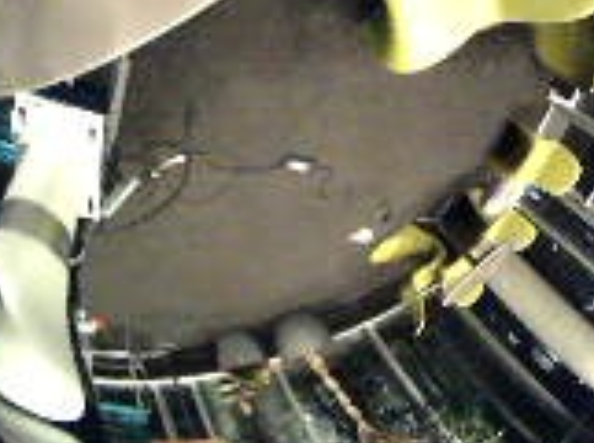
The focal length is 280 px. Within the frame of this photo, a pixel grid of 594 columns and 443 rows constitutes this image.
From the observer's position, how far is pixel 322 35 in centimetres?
92.3

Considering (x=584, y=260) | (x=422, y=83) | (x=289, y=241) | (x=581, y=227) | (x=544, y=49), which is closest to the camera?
(x=544, y=49)

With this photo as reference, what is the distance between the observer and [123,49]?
8.29 inches

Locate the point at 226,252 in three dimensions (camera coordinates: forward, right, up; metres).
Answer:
(1.853, -0.432, -0.209)

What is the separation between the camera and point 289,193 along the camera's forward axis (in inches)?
63.15

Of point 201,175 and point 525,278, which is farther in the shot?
point 525,278

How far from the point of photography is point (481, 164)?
2.313 meters

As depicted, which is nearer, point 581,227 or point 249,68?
point 249,68

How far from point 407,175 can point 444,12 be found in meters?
1.438

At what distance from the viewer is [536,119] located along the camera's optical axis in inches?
88.72

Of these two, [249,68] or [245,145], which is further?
[245,145]

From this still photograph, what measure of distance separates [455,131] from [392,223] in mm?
940

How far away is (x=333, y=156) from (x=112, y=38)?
4.482 ft

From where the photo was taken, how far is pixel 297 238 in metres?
1.968

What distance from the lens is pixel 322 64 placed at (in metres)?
1.033

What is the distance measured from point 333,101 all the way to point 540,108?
8.695ft

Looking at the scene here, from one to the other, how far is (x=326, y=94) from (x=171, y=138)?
0.705 metres

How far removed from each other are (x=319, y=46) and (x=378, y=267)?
2444 mm

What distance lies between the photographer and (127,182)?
0.649 meters

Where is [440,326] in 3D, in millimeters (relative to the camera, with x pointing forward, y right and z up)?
(3938, 1934, -1701)

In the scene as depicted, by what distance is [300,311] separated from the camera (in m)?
3.062

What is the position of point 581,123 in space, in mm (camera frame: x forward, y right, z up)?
(1979, 3113, 689)

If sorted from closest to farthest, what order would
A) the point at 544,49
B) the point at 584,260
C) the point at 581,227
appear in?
the point at 544,49 < the point at 584,260 < the point at 581,227
